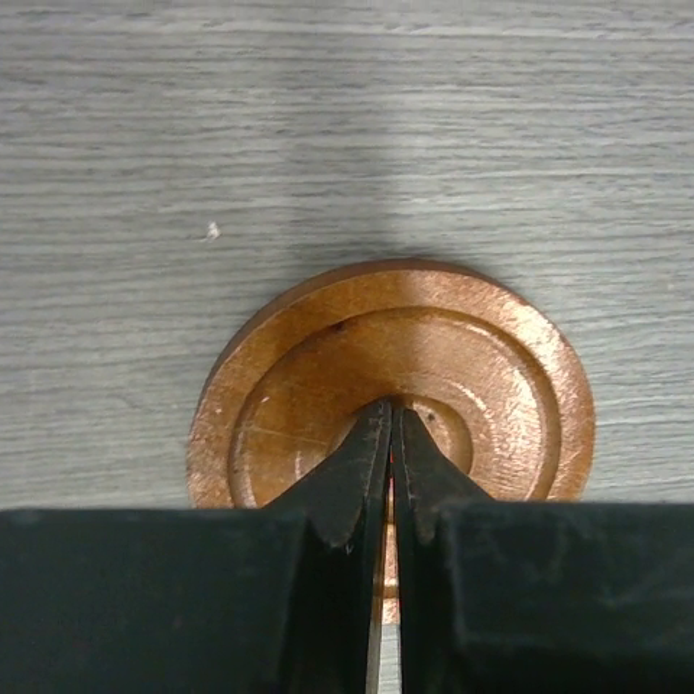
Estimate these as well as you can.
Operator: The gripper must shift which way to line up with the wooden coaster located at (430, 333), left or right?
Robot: Right
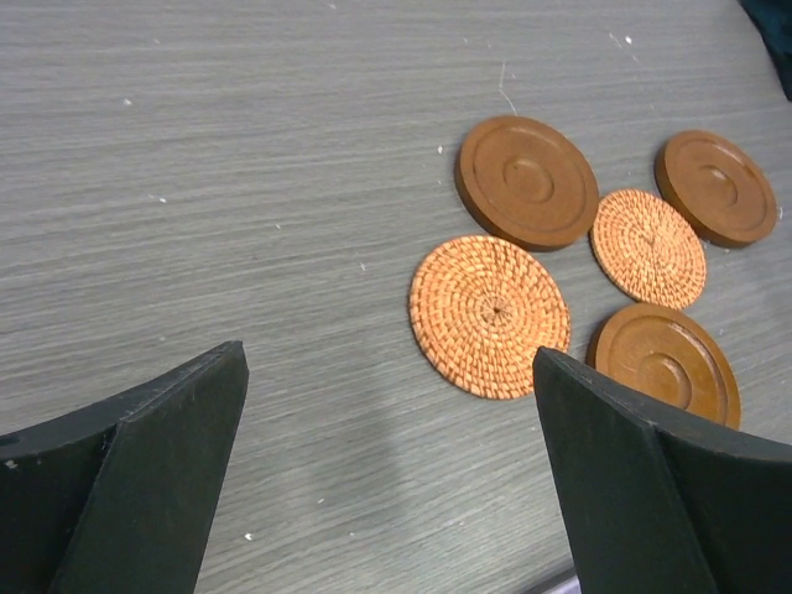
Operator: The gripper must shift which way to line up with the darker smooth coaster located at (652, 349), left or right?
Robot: Right
